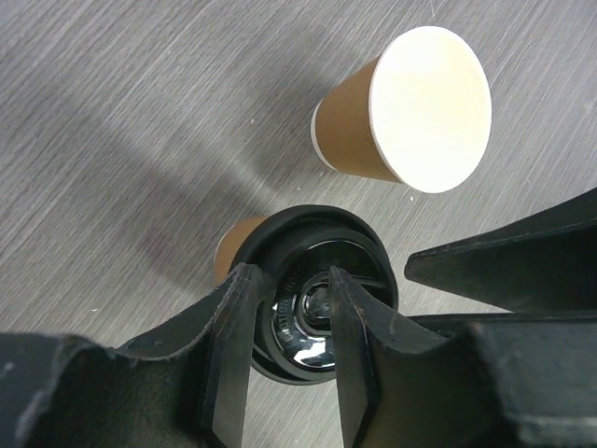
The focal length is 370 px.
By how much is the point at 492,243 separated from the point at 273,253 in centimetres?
8.6

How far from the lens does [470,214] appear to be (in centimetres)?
35.0

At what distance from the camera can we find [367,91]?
0.605 ft

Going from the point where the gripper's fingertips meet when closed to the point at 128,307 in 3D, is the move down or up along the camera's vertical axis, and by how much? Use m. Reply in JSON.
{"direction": "down", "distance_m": 0.032}

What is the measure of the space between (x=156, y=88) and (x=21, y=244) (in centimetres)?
11.6

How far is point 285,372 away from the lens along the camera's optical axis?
167 mm

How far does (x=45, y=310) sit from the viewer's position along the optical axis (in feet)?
0.68

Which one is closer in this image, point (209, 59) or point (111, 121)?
point (111, 121)

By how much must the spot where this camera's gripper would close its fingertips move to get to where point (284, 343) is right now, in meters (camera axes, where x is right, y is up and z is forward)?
(-0.003, -0.032, 0.007)

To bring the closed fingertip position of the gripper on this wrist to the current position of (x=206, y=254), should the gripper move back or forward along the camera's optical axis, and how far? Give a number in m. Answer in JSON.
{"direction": "forward", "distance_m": 0.095}

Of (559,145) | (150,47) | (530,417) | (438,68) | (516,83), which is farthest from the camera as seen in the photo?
(559,145)

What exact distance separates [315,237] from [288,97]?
13.9cm

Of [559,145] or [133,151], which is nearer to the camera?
[133,151]

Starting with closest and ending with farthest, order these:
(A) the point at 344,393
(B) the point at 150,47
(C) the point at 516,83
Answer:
1. (A) the point at 344,393
2. (B) the point at 150,47
3. (C) the point at 516,83

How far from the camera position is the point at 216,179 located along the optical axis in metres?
0.24

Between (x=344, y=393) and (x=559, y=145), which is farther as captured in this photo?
(x=559, y=145)

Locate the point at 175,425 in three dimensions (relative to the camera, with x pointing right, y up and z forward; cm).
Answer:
(-2.0, -3.2, 5.9)

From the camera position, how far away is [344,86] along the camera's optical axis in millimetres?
221

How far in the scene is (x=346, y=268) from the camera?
167 millimetres

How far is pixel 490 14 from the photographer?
0.34m

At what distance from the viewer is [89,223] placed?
212 millimetres

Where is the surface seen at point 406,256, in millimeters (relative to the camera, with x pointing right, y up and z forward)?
(93, -26, 319)

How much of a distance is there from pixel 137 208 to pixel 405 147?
16.0 cm

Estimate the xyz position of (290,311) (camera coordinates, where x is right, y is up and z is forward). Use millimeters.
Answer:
(-4, -36, 156)

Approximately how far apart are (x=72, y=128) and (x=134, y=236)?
0.229 ft

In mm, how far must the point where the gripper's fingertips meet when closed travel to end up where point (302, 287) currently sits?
12

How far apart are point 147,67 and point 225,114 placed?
0.05m
